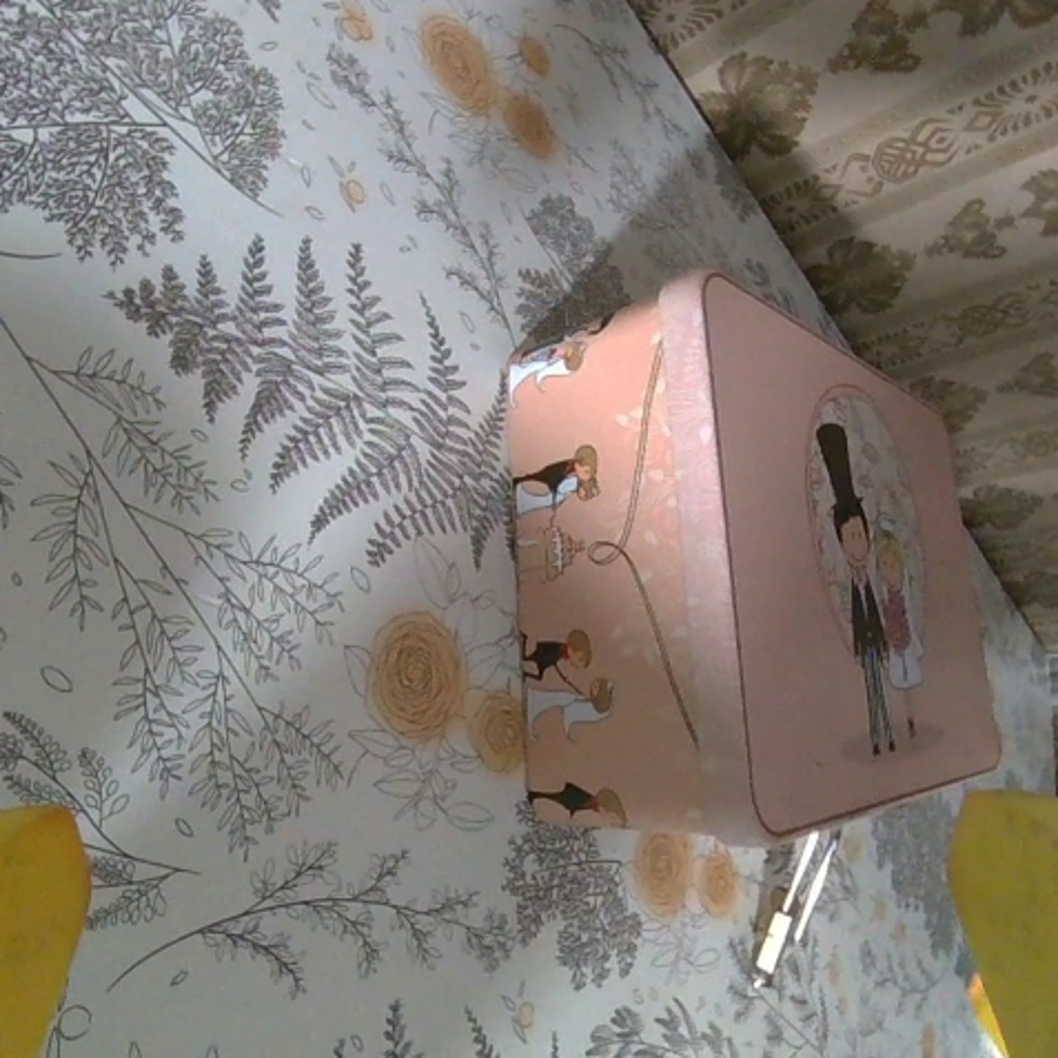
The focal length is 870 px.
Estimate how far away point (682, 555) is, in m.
0.26
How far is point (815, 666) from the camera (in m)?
0.28
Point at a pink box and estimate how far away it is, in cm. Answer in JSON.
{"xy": [750, 619], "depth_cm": 25.5}
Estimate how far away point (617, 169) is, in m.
0.41
